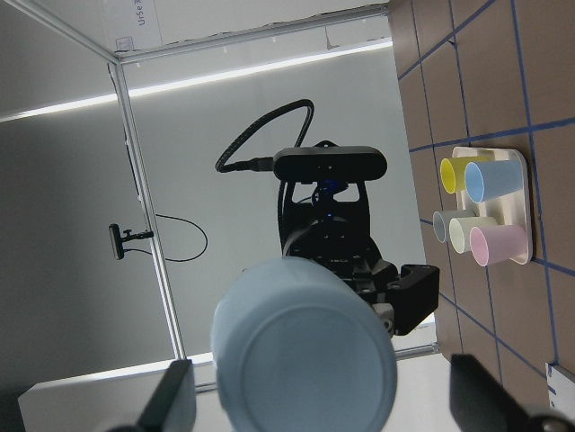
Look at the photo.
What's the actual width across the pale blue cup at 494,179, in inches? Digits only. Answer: 2.6
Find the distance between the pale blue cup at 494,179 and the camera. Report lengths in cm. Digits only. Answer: 73.8
